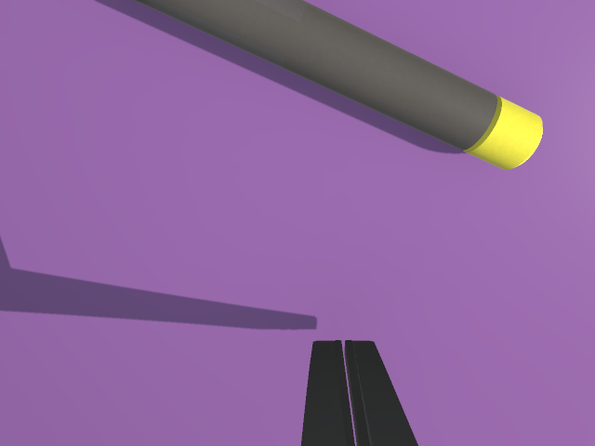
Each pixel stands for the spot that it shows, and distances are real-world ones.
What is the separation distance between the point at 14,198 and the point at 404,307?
0.096 metres

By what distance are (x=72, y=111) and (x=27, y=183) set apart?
0.021 metres

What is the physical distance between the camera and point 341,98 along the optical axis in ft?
0.274

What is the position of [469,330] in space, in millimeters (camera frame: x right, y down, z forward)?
(45, 28, 107)

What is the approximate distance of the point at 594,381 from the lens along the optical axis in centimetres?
11.3

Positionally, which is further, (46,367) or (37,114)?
(46,367)

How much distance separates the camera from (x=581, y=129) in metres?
0.085

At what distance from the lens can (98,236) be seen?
9.8 cm

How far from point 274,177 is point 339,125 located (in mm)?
18

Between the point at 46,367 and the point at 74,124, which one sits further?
the point at 46,367

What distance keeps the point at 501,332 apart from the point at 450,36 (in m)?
0.074

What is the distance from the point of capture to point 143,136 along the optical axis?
8.8 cm

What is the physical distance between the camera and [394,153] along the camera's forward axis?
0.289 feet

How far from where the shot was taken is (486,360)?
11.1cm

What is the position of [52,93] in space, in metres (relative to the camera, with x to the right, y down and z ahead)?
(-0.050, -0.026, 0.084)

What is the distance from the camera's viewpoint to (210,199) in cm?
9.3
